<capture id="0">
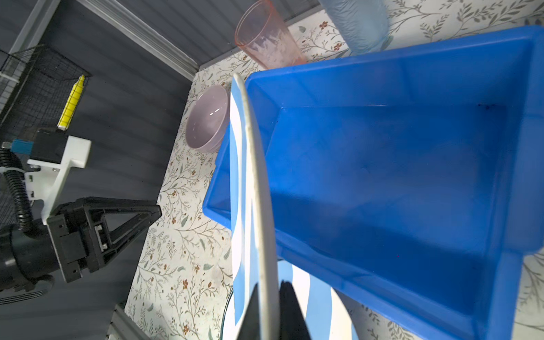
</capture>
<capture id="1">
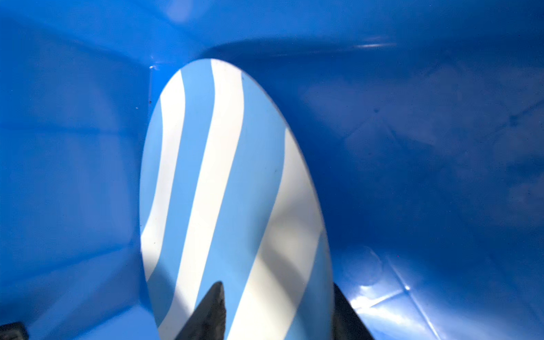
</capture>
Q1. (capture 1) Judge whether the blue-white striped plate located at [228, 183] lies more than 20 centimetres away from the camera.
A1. No

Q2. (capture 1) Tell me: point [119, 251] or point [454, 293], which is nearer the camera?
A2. point [454, 293]

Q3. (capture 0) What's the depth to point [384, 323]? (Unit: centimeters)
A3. 26.7

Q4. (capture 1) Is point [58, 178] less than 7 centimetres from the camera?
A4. No

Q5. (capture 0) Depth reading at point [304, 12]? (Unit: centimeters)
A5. 51.9

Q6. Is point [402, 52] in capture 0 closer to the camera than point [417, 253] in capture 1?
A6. No

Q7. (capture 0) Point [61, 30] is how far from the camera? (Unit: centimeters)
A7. 57.9

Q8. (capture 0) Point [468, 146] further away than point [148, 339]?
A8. No

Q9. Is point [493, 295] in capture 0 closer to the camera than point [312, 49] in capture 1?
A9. No

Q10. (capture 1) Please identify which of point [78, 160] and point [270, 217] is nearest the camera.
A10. point [270, 217]

